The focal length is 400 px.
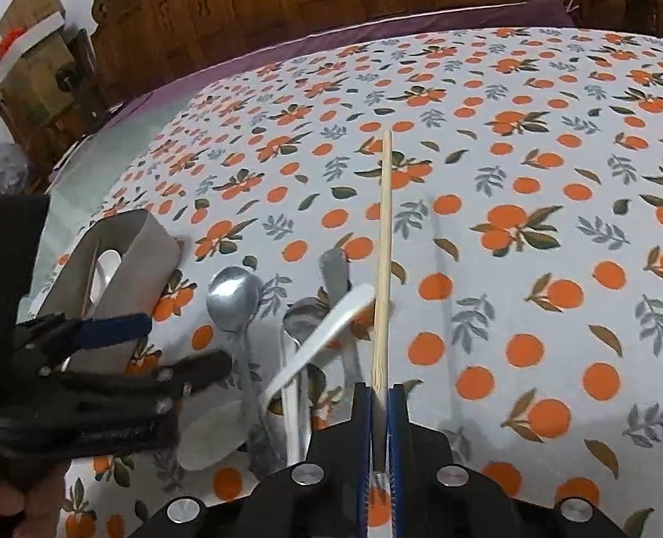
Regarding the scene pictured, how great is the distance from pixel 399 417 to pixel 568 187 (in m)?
0.237

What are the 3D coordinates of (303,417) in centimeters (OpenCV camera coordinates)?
(-1.6, 8.0, 20.5)

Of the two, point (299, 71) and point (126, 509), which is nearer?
point (126, 509)

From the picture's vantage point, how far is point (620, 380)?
15.7 centimetres

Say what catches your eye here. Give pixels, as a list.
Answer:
- pale wooden chopstick (383, 251)

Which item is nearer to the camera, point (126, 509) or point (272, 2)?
point (126, 509)

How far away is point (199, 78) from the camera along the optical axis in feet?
4.306

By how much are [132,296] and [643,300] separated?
0.369 meters

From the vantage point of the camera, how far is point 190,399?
0.250 metres

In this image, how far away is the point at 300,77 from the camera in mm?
572

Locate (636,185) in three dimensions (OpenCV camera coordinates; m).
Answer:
(0.223, -0.068, 0.227)

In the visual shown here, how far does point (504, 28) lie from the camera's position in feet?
1.591

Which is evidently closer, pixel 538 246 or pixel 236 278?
pixel 538 246

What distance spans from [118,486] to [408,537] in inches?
10.07

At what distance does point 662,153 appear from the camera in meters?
0.236

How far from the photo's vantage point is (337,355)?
0.231m

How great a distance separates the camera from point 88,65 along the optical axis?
1.622 m

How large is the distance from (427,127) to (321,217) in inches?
5.51
